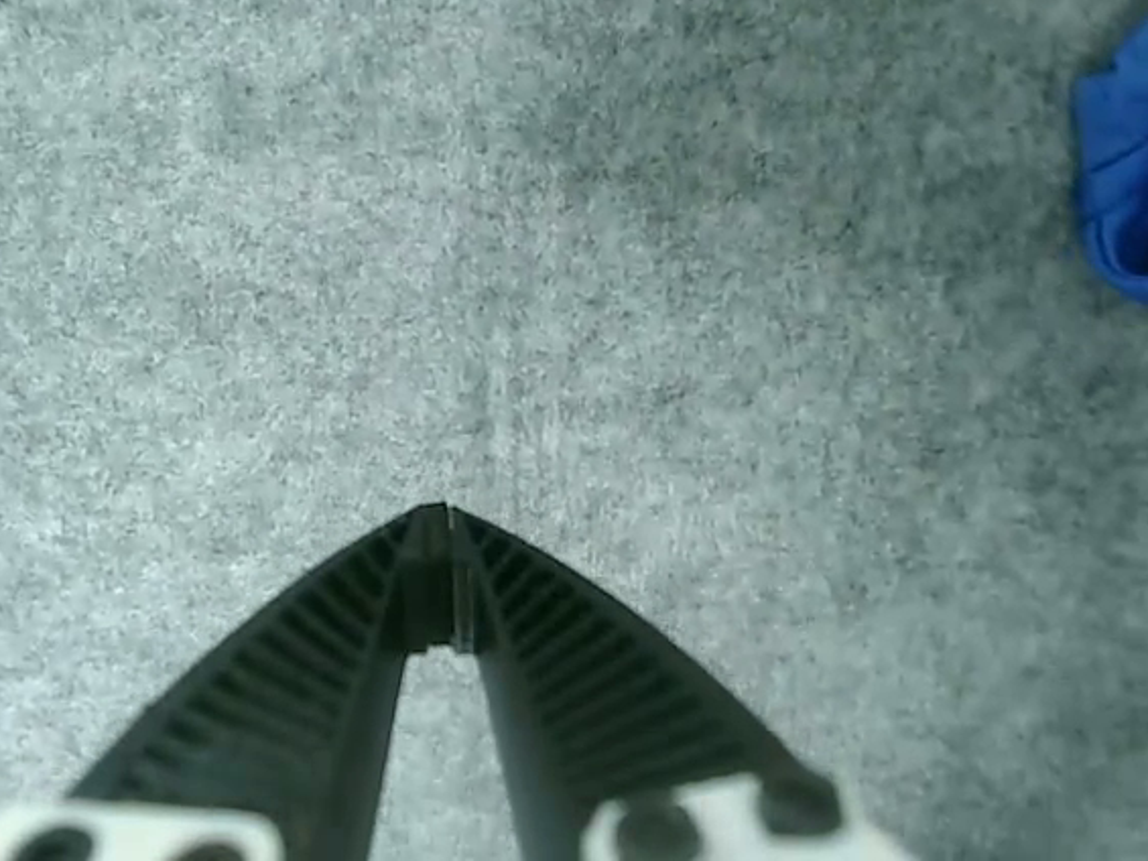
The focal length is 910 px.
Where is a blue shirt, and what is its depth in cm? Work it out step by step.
Pixel: (1128, 171)
Opposite edges: (1112, 51), (1112, 285)
Span in pixels = 285 - 51 = 234 px
Actual span ≈ 4.7 cm
Distance = focal length × actual span / span in pixels = 910 × 4.7 / 234 = 18.3 cm
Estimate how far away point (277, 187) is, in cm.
20.3
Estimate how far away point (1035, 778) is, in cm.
22.3
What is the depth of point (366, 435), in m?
0.215
